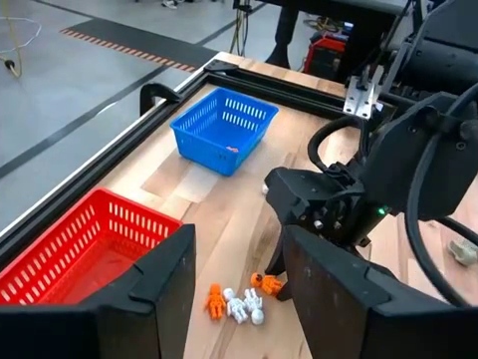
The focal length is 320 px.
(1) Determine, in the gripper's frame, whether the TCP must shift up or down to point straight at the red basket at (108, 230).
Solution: down
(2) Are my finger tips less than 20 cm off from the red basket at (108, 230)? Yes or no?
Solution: no
